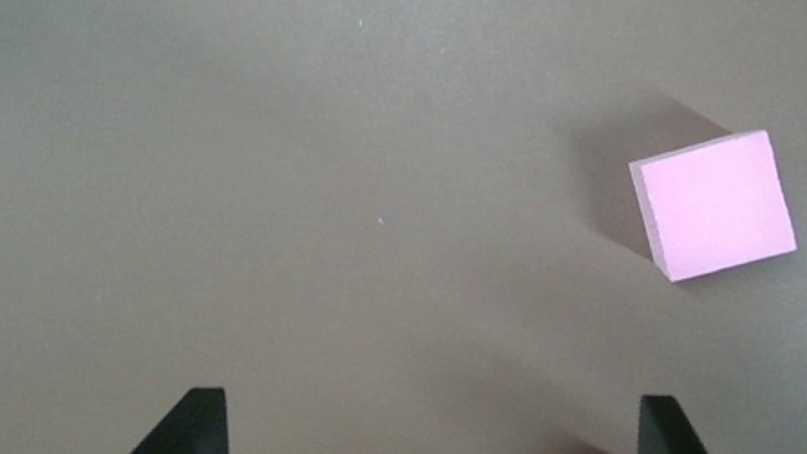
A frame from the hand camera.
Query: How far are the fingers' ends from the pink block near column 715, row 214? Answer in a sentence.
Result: The pink block near column 715, row 214 is located 215 mm from the end effector's fingertips.
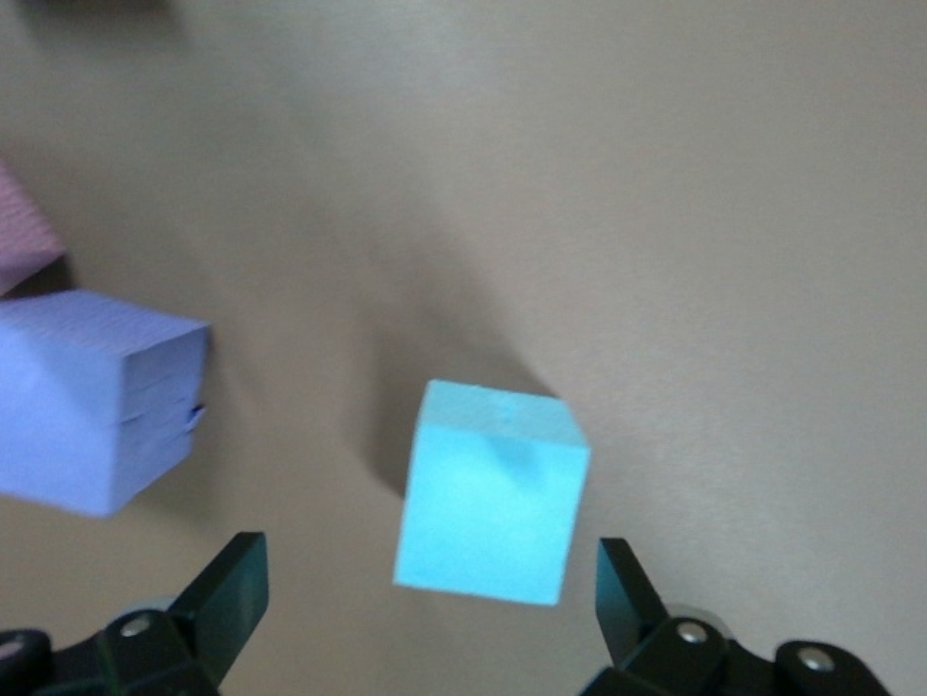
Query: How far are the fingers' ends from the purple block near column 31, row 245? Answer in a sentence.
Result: The purple block near column 31, row 245 is located 200 mm from the end effector's fingertips.
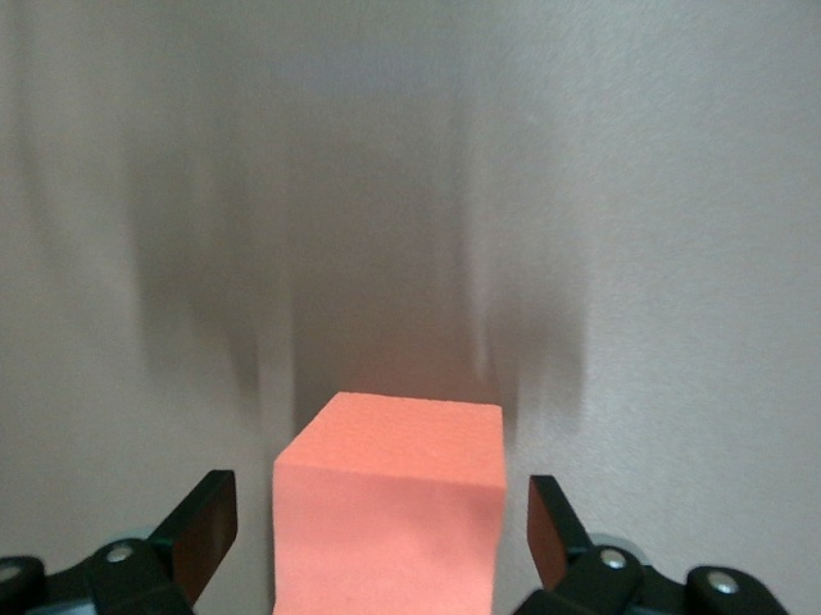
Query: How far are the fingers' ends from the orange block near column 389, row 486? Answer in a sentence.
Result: The orange block near column 389, row 486 is located 52 mm from the end effector's fingertips.
